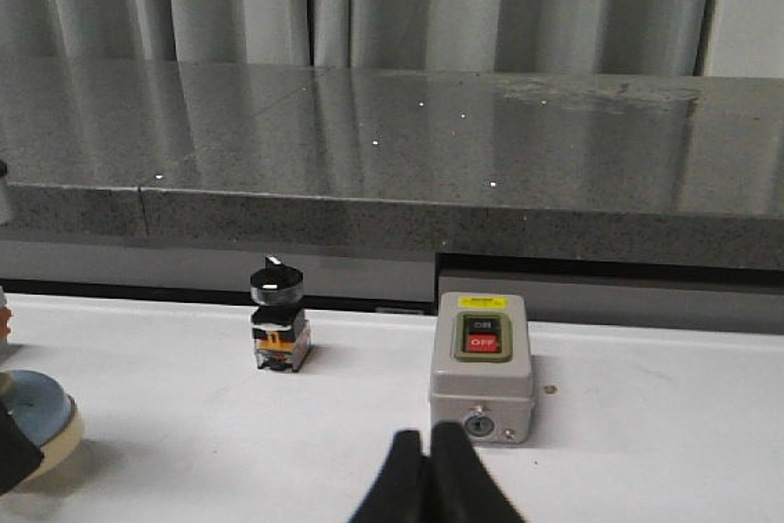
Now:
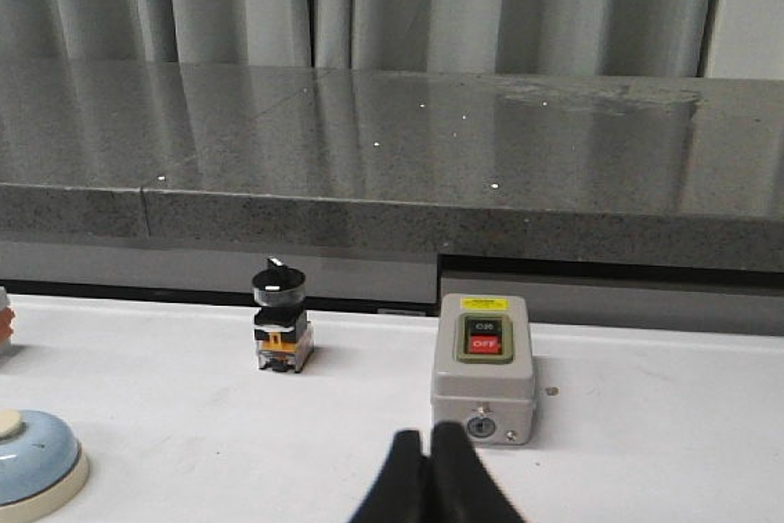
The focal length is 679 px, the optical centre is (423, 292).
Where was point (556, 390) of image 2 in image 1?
[554, 389]
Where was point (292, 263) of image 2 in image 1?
[290, 262]
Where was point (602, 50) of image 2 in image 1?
[601, 49]
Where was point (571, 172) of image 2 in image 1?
[570, 170]
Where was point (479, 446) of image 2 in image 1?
[477, 445]
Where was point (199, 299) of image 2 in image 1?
[197, 298]
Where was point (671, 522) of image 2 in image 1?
[670, 520]
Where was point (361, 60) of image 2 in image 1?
[360, 58]
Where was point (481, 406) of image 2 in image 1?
[479, 404]
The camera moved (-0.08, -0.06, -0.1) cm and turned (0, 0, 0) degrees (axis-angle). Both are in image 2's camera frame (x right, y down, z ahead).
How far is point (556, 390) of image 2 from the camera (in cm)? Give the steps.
In image 1: (554, 389)
Lens distortion: small
Without the rotation = (554, 389) rotated by (0, 0, 0) degrees = (554, 389)
Disparity in x = 554 - 556 = -2 px, too small to triangulate
Depth by eye ≈ 44.9 cm
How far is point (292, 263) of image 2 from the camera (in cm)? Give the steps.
In image 1: (290, 262)
Lens distortion: small
Without the rotation = (290, 262) rotated by (0, 0, 0) degrees = (290, 262)
Disparity in x = 290 - 292 = -2 px, too small to triangulate
Depth by eye ≈ 53.5 cm
